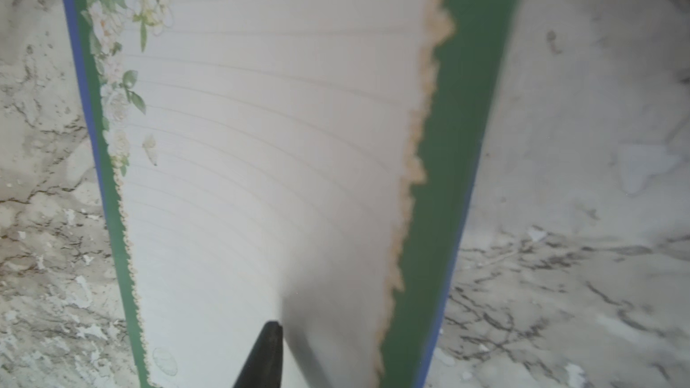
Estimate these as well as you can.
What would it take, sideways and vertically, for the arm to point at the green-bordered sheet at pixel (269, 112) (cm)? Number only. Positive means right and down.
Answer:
[-1.5, -5.5]
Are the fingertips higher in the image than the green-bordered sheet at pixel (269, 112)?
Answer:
no
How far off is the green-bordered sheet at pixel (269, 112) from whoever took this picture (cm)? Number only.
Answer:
11.2
